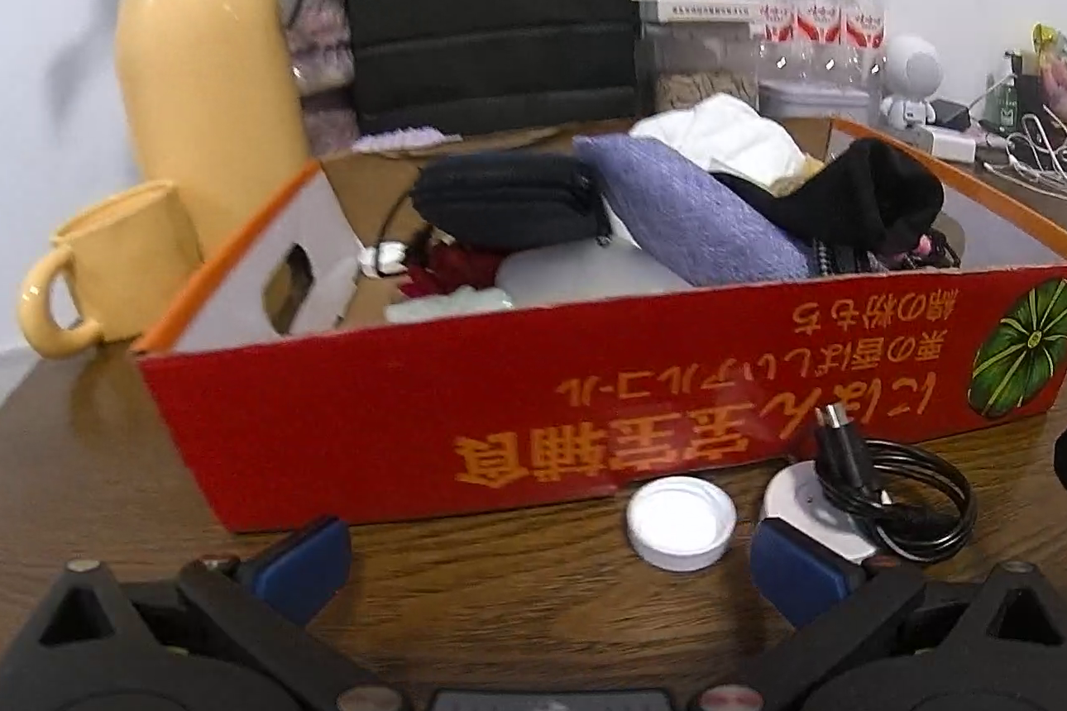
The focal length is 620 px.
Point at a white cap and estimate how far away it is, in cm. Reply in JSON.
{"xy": [681, 522], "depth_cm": 16.7}
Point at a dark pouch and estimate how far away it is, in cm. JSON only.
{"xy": [511, 198], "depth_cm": 20.9}
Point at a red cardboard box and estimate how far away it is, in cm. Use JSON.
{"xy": [634, 407], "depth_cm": 16.6}
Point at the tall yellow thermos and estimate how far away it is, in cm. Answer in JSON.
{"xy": [208, 54], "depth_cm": 33.0}
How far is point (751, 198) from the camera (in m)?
0.204
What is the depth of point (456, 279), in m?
0.262
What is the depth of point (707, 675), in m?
0.137
